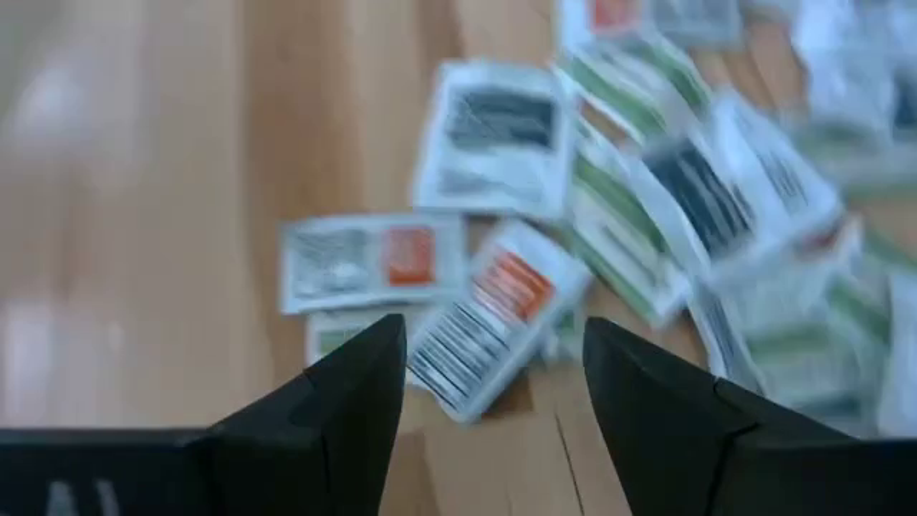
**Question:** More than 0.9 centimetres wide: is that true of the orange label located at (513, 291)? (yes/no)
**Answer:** Yes

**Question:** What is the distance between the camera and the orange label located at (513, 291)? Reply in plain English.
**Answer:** The estimated depth of the orange label located at (513, 291) from the camera is 14.4 centimetres.

